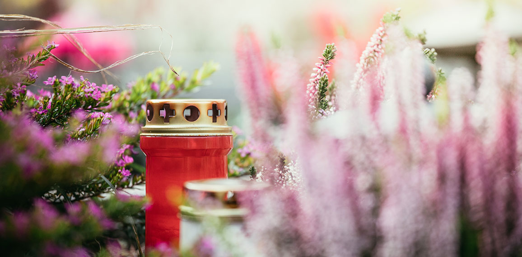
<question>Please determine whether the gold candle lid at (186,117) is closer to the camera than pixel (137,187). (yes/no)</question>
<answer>yes</answer>
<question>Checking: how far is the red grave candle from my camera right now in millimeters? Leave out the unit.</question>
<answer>529</answer>
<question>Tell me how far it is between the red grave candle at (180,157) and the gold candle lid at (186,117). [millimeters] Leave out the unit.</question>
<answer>28</answer>
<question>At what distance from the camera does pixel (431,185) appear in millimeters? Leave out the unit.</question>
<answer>379</answer>
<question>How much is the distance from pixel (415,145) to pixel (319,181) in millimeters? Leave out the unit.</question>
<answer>53</answer>
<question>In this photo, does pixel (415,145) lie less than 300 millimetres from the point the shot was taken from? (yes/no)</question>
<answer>no</answer>
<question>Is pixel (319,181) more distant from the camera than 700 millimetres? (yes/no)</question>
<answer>no</answer>
